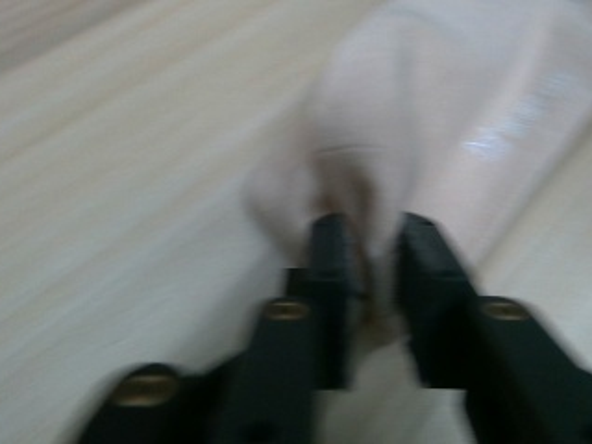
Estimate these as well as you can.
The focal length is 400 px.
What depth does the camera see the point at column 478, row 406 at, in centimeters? 6.3cm
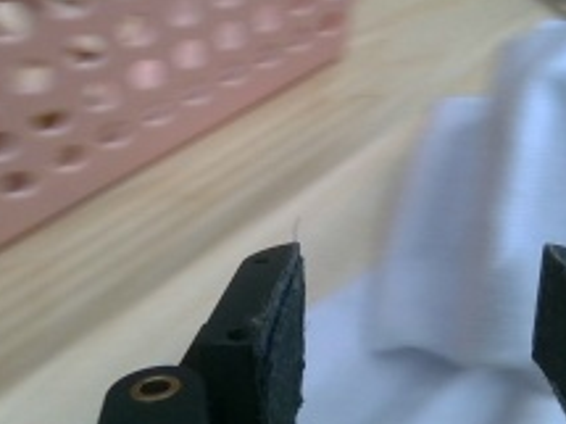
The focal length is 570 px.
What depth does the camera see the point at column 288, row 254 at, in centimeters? 9.9cm
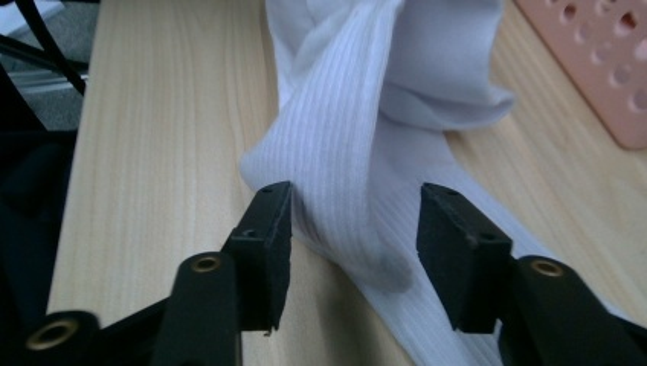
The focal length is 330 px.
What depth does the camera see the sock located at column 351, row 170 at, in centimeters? 8.9cm
